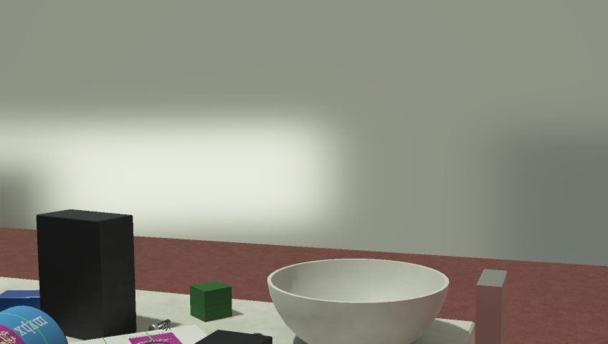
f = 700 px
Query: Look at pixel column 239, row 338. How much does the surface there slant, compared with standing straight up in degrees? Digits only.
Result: 90
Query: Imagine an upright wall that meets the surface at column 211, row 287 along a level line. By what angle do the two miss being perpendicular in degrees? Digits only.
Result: 2
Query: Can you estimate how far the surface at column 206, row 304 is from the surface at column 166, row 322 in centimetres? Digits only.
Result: 4.1
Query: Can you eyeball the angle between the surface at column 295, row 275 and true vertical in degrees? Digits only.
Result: 11
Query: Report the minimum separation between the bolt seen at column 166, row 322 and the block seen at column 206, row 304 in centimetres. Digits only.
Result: 3.2
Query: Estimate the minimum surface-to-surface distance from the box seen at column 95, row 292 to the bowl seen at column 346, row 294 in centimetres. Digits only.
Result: 12.3
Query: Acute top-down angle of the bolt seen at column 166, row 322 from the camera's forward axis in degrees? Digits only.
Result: 23
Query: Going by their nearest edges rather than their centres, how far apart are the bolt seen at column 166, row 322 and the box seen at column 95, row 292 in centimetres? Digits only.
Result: 1.3
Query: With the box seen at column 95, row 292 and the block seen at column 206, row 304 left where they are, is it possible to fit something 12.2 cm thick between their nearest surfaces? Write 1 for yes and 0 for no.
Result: 0
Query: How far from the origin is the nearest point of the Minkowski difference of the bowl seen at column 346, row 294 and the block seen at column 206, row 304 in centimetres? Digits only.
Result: 7.0
